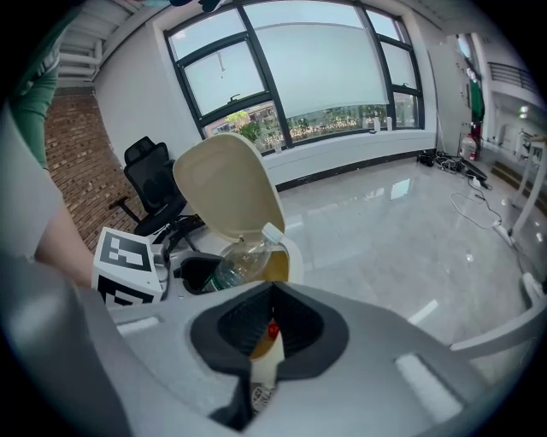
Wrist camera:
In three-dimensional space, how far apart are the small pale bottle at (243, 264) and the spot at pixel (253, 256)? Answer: About 0.7 inches apart.
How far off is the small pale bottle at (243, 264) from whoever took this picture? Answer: Depth: 6.8 inches.
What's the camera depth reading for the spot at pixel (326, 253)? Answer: Depth: 26.9 inches.
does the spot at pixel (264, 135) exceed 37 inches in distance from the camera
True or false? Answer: true
